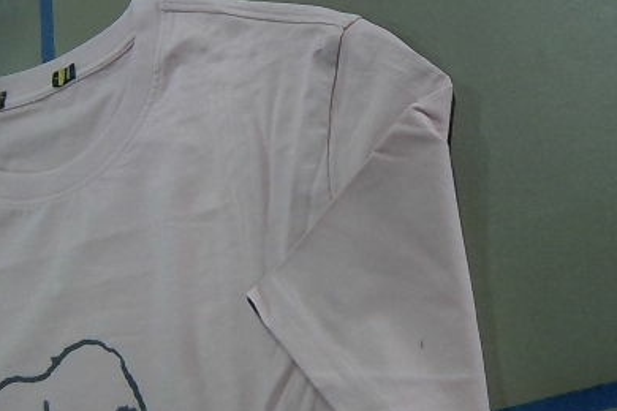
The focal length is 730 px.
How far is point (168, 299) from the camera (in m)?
0.387
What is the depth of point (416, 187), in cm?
35.3
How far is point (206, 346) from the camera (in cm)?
37.2
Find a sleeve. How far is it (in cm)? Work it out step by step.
Position in the image: (367, 304)
Opposite edges: (268, 328), (470, 294)
Size in pixels = sqrt((470 - 268)^2 + (328 - 294)^2) = 205 px
Physical size ≈ 10.3 cm
Depth = focal length * physical size / size in pixels = 730 * 10.3 / 205 = 36.7 cm
